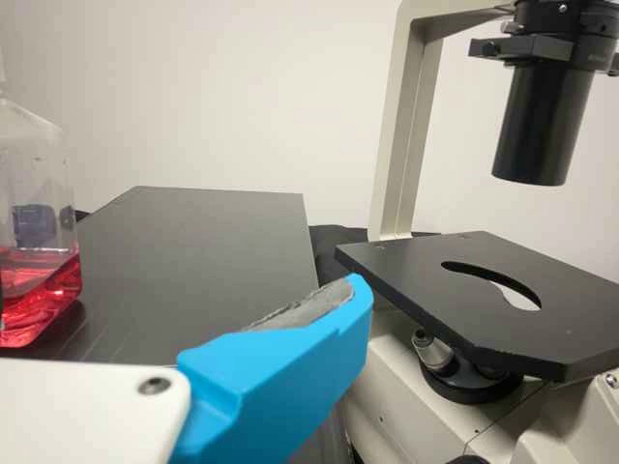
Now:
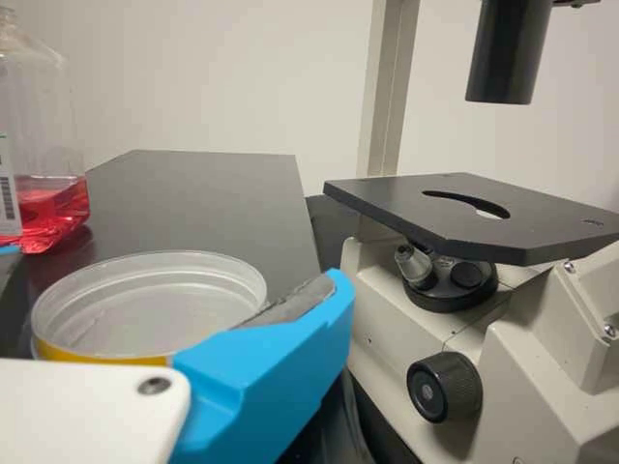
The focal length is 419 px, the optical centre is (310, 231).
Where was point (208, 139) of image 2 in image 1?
[215, 167]
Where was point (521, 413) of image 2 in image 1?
out of view
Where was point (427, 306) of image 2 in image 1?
[448, 395]
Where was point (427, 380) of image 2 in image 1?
out of view
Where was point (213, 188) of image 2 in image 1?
[217, 242]
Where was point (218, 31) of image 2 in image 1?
[229, 60]
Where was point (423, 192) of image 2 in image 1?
[443, 264]
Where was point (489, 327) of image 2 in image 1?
[520, 438]
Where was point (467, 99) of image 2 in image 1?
[494, 174]
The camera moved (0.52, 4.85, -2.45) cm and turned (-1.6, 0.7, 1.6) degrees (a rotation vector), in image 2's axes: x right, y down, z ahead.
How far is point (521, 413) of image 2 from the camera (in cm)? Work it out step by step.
In image 1: out of view, so can't triangulate
Depth by eye: about 25.6 cm
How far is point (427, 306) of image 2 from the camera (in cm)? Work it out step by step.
In image 1: (448, 395)
Lens distortion: small
With the camera's turn undone = (448, 395) rotated by (1.6, -0.7, -1.6) degrees = (445, 377)
Shift in y = 377 - 306 = 71 px
Pixels from centre = 377 - 231 = 146 px
Depth = (focal length * move down - pixels from centre * move ahead) / shift = (419 * 4.85 - 146 * (-2.45)) / 71 = (2032.15 - (-357.7)) / 71 = 2389.85 / 71 = 33.7 cm
